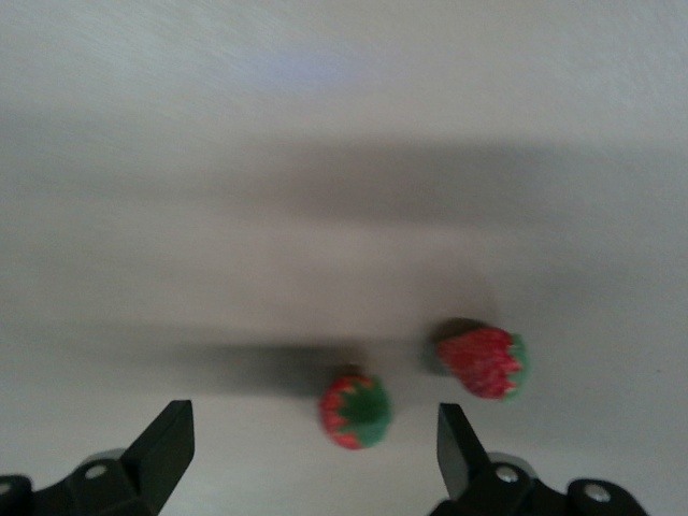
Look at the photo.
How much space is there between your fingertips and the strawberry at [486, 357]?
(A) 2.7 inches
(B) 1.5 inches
A
